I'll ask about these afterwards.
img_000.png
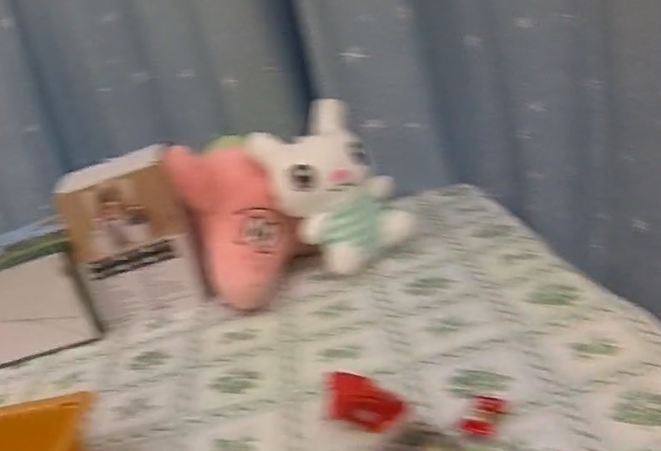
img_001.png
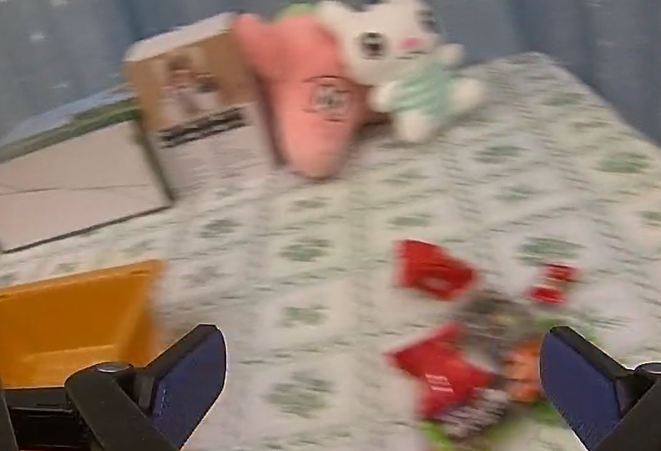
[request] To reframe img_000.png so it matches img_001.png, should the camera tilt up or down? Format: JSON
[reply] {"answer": "down"}
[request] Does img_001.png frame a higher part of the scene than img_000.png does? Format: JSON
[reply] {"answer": "no"}
